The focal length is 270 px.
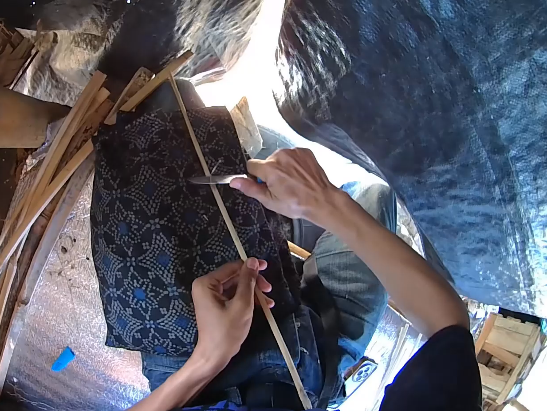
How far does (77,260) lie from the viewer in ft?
1.24

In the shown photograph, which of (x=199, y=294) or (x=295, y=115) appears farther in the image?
(x=295, y=115)

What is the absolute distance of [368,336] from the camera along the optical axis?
402mm

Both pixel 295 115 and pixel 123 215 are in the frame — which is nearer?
pixel 123 215

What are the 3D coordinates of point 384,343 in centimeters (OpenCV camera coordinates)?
(31.1, 35.4, 61.0)

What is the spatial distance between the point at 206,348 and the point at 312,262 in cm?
25.7

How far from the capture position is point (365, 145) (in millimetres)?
359

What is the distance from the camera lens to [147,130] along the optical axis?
303 millimetres

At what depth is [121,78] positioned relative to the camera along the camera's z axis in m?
0.34

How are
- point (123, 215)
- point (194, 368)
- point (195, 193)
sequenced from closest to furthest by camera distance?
point (194, 368) → point (123, 215) → point (195, 193)

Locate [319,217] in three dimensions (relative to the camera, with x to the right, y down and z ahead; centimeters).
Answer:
(5.8, 1.5, 34.1)

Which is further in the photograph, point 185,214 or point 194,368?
point 185,214

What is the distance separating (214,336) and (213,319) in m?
0.02

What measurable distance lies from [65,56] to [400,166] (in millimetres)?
630

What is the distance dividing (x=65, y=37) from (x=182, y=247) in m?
0.49

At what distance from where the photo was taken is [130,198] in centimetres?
27.9

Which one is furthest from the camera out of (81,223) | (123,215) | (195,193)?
(81,223)

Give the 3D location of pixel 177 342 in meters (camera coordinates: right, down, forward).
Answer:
(-0.111, 0.172, 0.291)

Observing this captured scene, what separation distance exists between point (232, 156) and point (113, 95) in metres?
0.22

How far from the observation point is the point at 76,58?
0.34 meters

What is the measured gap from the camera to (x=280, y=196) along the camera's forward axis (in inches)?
13.28

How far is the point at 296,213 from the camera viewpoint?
349 millimetres

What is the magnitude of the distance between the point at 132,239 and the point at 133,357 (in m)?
0.30
